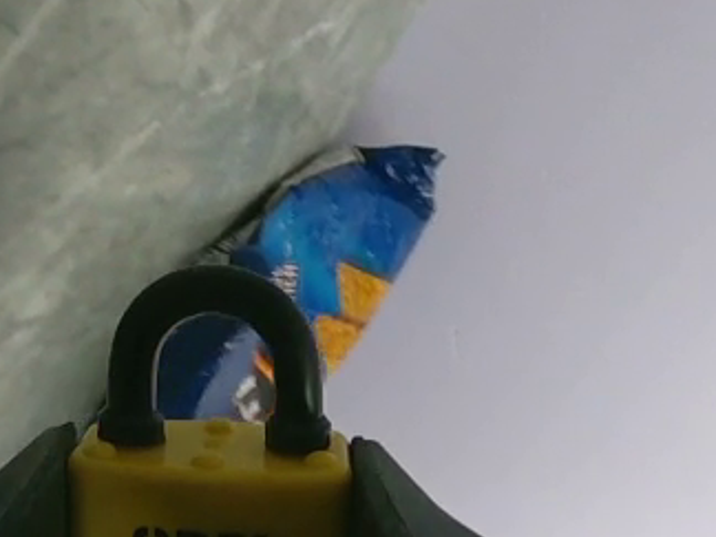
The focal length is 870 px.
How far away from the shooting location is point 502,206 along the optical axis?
611 millimetres

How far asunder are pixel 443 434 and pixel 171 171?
406 mm

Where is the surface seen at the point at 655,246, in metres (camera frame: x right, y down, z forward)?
(0.195, -0.013, 0.605)

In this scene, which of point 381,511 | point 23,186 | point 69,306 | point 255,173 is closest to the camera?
point 381,511

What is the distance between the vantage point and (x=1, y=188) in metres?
0.17

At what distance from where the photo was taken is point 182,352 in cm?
34.6

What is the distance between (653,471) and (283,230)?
33.9 centimetres

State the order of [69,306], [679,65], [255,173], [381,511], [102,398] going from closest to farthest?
1. [381,511]
2. [69,306]
3. [102,398]
4. [255,173]
5. [679,65]

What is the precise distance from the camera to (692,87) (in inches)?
23.44

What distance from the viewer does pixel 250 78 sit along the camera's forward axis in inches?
11.63

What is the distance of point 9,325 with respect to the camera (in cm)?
21.7

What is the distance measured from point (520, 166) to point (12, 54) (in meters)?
0.49

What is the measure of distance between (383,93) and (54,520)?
20.68 inches

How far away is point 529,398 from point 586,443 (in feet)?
0.17

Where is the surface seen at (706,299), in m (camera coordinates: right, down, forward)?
(0.229, 0.022, 0.604)

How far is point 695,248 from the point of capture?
0.60 metres

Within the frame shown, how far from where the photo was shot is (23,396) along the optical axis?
0.26m

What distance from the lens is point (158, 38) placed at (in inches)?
8.02

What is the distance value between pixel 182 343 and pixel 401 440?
319mm

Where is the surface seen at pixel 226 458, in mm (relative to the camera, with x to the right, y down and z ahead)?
(-20, 29, 129)

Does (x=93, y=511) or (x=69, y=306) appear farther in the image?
(x=69, y=306)

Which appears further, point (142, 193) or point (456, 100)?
point (456, 100)

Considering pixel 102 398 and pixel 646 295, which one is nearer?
pixel 102 398
